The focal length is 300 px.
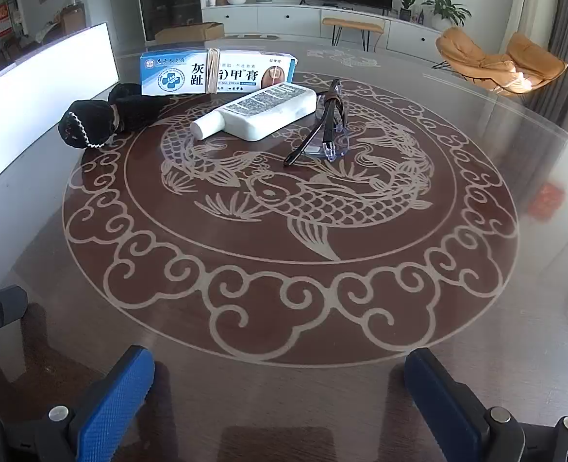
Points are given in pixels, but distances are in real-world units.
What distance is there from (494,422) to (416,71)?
0.479 metres

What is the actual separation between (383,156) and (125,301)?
19.1 centimetres

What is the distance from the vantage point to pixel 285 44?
0.450 metres

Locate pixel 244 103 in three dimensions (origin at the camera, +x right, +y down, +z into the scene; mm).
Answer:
(-31, -104, 226)

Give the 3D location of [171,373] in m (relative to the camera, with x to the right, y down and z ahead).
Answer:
(-0.046, 0.056, 0.104)

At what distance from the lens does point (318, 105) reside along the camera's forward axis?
260 millimetres

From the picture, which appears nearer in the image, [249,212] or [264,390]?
[264,390]

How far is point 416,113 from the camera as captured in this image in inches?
10.63

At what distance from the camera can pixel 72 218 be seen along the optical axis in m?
0.163

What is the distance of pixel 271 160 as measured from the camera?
0.198 meters

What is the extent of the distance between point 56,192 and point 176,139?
10.7 centimetres

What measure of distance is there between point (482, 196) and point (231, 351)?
198 mm

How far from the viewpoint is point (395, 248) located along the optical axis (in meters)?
0.149

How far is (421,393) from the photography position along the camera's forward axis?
0.285 ft

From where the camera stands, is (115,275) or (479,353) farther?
(115,275)

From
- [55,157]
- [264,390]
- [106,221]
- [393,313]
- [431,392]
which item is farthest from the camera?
[55,157]

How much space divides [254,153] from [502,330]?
18.9 cm

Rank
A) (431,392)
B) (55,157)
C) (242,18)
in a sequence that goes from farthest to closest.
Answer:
(242,18), (55,157), (431,392)

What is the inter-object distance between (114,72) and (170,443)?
0.452m

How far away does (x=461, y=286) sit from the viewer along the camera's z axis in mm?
134

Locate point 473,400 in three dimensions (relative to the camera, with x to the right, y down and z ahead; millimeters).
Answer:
(57, 48, 65)

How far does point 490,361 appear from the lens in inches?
4.17

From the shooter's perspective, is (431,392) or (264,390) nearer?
(431,392)
